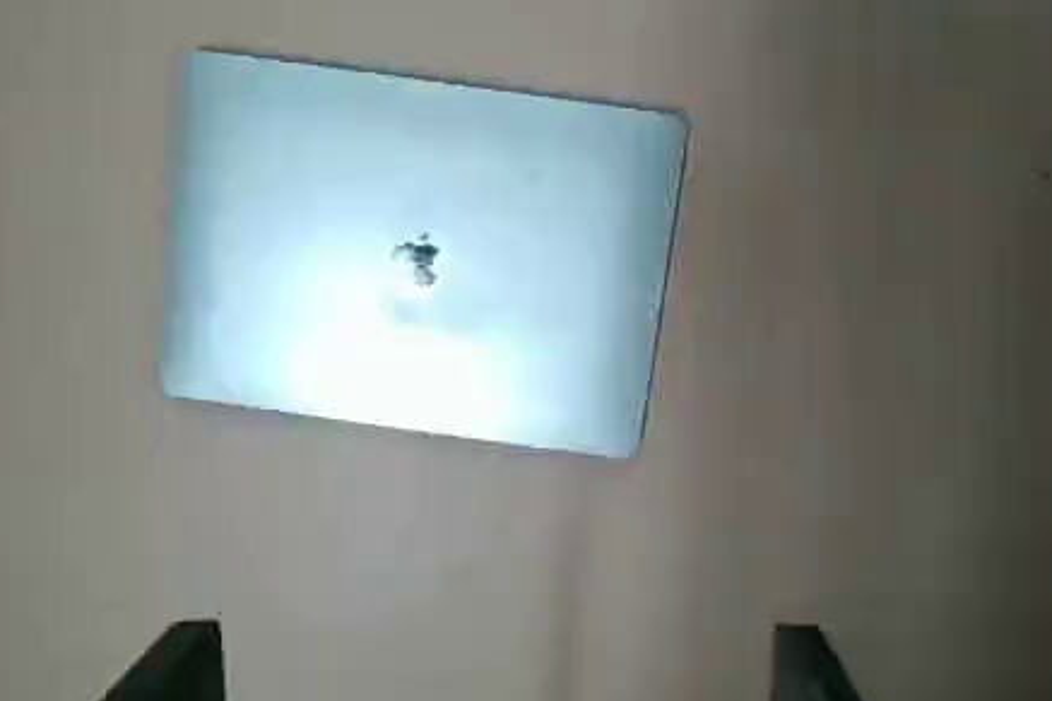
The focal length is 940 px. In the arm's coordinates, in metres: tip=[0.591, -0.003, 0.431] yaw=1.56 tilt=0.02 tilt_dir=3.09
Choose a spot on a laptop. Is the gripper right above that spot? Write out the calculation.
Laptop: at (504, 326)
Where the gripper would land: (551, 343)
Error right in the image: about -0.029 m
Error up in the image: about 0.011 m
Image right, in the arm's axes = (cos(yaw), sin(yaw)) = (cos(1.56), sin(1.56)) = (0.011, 1.000)
Image up, in the arm's axes = (-sin(yaw), cos(yaw)) = (-1.000, 0.011)
Move = error right * image right + error up * image up = -0.029 * (0.011, 1.000) + 0.011 * (-1.000, 0.011) = (-0.011, -0.029) m
Goal = tip + move = (0.591, -0.003) + (-0.011, -0.029) = (0.580, -0.032) m
Length of the move = sqrt((-0.011)^2 + (-0.029)^2) = 0.031 m
Lined up (within 0.02 m)? 0.031 >= 0.02, so no
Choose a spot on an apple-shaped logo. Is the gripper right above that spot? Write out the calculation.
Apple-shaped logo: at (417, 258)
Where the gripper would land: (551, 343)
Error right in the image: about -0.083 m
Error up in the image: about 0.053 m
Image right, in the arm's axes = (cos(yaw), sin(yaw)) = (cos(1.56), sin(1.56)) = (0.011, 1.000)
Image up, in the arm's axes = (-sin(yaw), cos(yaw)) = (-1.000, 0.011)
Move = error right * image right + error up * image up = -0.083 * (0.011, 1.000) + 0.053 * (-1.000, 0.011) = (-0.054, -0.082) m
Goal = tip + move = (0.591, -0.003) + (-0.054, -0.082) = (0.537, -0.085) m
Length of the move = sqrt((-0.054)^2 + (-0.082)^2) = 0.098 m
Lined up (within 0.02 m)? 0.098 >= 0.02, so no
